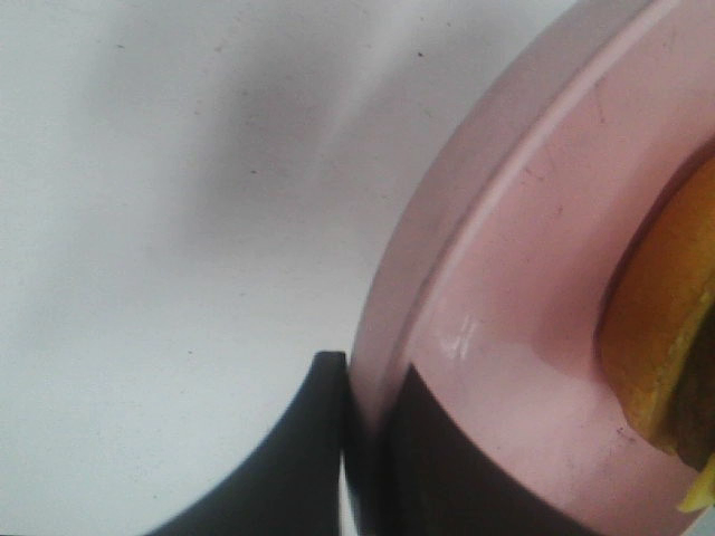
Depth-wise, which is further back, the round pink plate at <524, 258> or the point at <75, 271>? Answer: The point at <75, 271>
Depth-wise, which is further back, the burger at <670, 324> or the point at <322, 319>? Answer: The point at <322, 319>
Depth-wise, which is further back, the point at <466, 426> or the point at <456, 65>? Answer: The point at <456, 65>
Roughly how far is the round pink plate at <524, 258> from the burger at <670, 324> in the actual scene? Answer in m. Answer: ~0.039 meters
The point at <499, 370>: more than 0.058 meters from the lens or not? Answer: Yes
